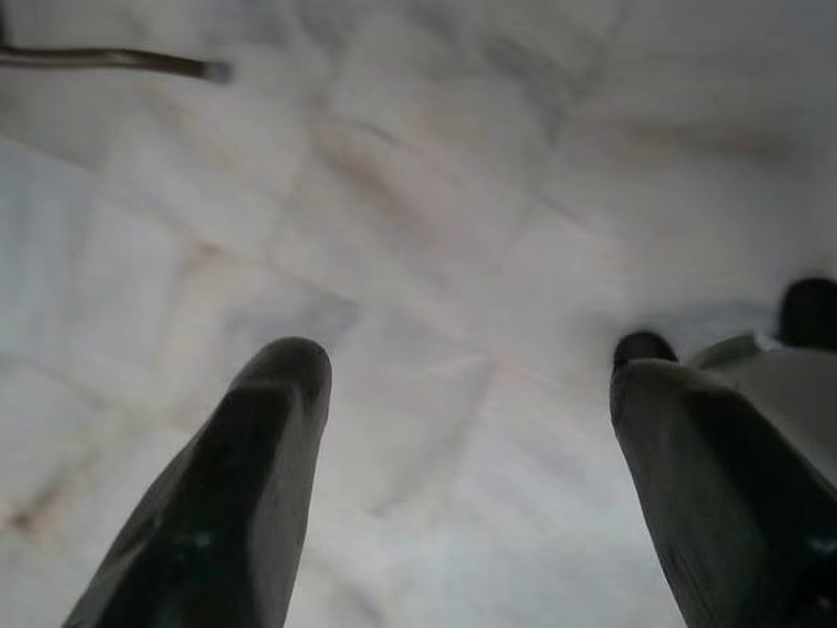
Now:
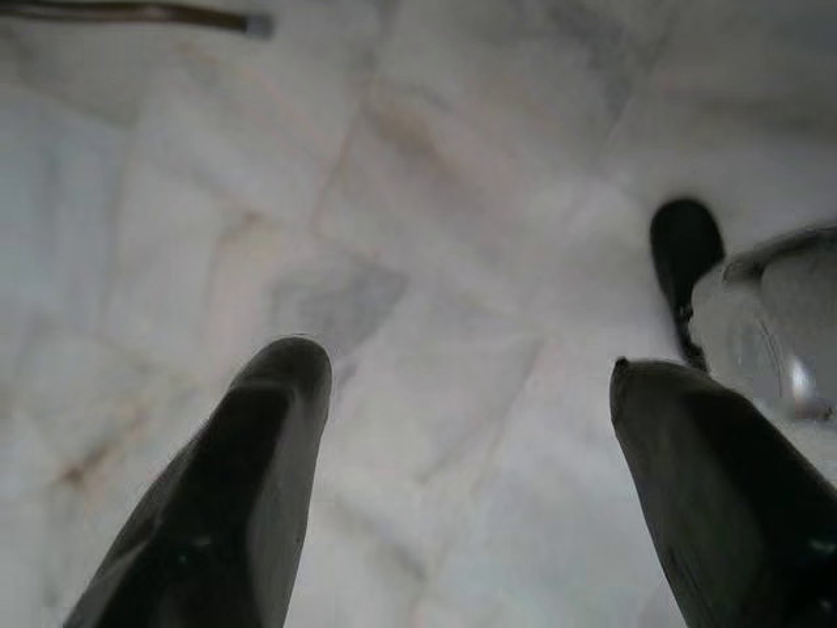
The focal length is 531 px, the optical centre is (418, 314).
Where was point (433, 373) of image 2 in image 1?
[386, 400]
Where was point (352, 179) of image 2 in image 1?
[305, 211]
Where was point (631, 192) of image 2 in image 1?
[571, 216]
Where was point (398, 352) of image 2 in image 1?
[351, 380]
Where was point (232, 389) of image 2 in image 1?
on the gripper
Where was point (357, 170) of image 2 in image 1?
[310, 202]
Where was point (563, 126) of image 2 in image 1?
[503, 155]
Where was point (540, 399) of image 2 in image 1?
[494, 424]
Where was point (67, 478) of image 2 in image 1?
[15, 522]
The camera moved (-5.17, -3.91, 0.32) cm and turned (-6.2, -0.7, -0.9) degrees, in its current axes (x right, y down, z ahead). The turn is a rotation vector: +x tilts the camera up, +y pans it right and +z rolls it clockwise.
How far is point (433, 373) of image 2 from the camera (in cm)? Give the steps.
Same point in image 1: (386, 400)
Lens distortion: small
Corrected for the turn = (386, 400) rotated by (6.2, 0.7, 0.9) degrees = (392, 341)
Shift in x = 392 - 433 = -41 px
Pixels from centre = 392 - 418 = -26 px
Depth = (focal length * move right - pixels from centre * move ahead) / shift = (531 * (-5.17) - (-26) * 0.32) / (-41) = (-2745.27 - (-8.32)) / (-41) = -2736.95 / (-41) = 66.8 cm
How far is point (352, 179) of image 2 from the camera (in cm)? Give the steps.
Same point in image 1: (305, 211)
Lens distortion: small
Corrected for the turn = (305, 211) rotated by (6.2, 0.7, 0.9) degrees = (311, 148)
Shift in x = 311 - 352 = -41 px
Pixels from centre = 311 - 418 = -107 px
Depth = (focal length * move right - pixels from centre * move ahead) / shift = (531 * (-5.17) - (-107) * 0.32) / (-41) = (-2745.27 - (-34.24)) / (-41) = -2711.03 / (-41) = 66.1 cm
